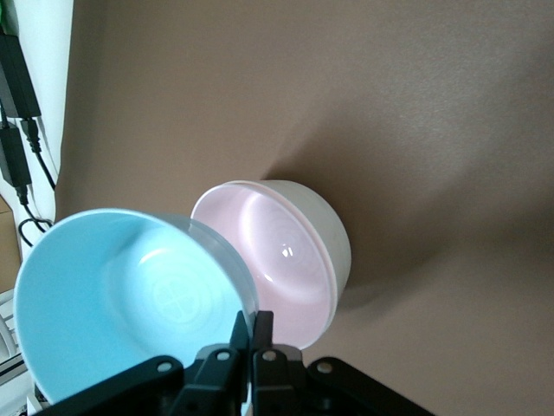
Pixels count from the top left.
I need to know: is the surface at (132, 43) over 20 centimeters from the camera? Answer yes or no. Yes
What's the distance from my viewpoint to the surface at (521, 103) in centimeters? Approximately 15.3 centimeters
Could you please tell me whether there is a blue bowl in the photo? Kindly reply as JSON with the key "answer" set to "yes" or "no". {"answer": "yes"}
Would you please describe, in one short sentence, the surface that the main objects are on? They are on a plain brown surface.
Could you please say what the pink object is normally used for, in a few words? Holding or serving food
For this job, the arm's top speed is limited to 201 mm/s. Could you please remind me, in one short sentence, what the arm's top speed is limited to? The arm's top speed is limited to 201 mm/s.
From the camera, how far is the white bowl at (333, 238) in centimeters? Approximately 19.9 centimeters
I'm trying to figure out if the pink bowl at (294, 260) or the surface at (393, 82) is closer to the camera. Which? The surface at (393, 82)
